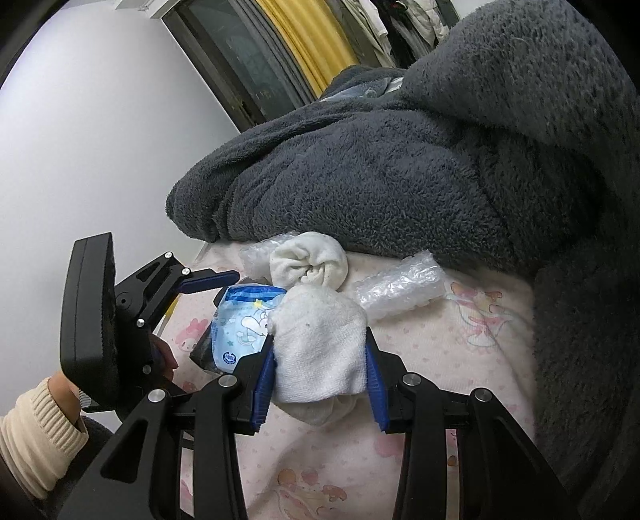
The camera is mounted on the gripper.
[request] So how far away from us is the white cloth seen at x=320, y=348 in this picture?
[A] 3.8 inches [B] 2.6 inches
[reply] A
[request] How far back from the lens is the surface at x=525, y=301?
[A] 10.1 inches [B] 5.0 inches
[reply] B
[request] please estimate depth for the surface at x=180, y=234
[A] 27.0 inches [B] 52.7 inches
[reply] B
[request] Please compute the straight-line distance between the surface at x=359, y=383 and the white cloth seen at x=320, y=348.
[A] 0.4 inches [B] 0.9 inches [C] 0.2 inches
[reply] B
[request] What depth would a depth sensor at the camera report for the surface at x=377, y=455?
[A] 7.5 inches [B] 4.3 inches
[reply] B
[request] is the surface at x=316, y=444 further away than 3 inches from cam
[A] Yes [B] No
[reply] A
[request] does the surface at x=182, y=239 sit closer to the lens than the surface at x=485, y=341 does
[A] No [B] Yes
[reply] A
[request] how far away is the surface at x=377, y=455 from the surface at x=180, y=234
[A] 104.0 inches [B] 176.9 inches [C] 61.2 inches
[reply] C
